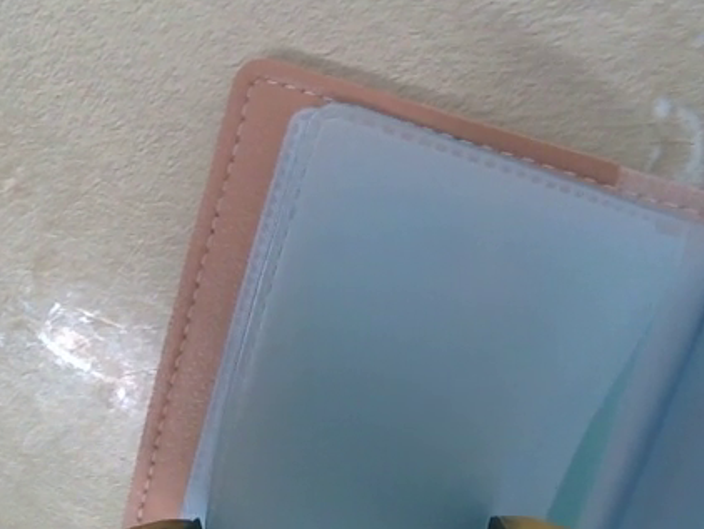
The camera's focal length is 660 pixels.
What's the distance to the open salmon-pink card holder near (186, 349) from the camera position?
4.4 inches
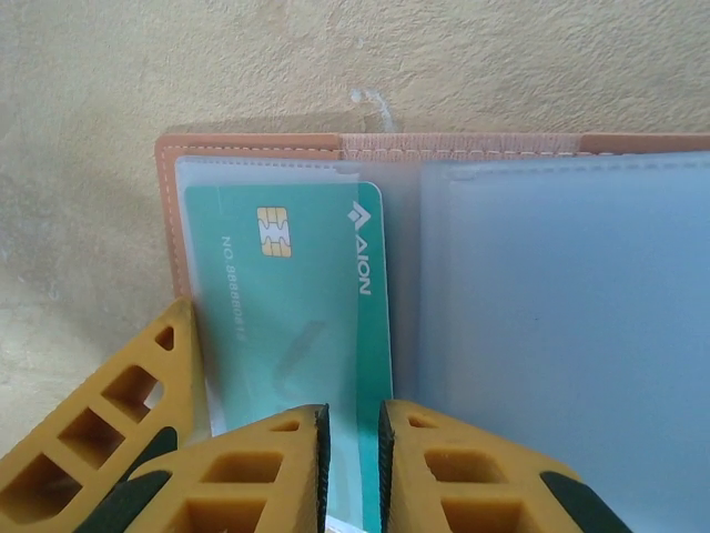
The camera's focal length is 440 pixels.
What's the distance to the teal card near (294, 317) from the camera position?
3.8 inches
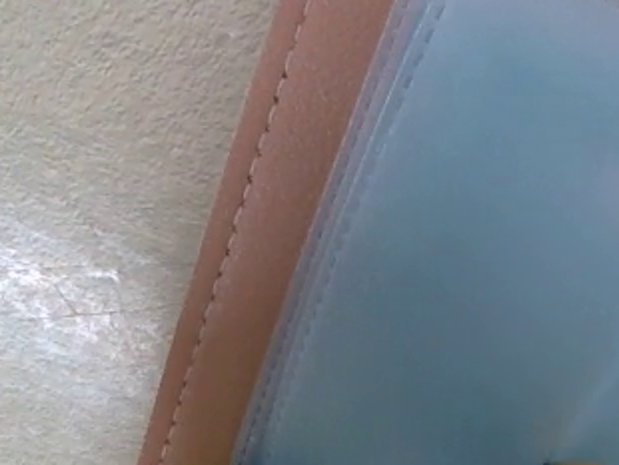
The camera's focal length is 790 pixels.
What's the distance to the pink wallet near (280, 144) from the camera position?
3.6 inches
